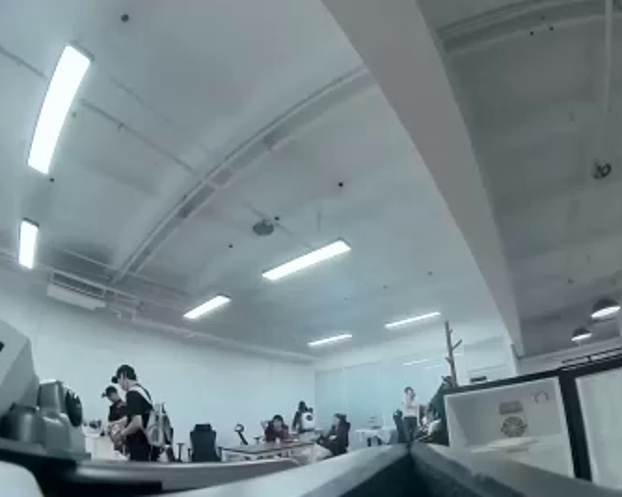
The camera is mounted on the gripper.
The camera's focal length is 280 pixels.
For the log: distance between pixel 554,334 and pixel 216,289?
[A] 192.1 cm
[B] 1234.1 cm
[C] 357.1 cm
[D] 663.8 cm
D

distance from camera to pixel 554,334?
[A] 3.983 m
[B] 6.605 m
A

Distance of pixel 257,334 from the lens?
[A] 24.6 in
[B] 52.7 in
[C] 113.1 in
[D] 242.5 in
D

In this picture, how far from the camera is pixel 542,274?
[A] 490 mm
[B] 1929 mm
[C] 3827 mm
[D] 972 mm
C

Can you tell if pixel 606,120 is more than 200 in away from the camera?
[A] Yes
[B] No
B

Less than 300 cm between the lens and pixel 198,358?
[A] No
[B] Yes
A

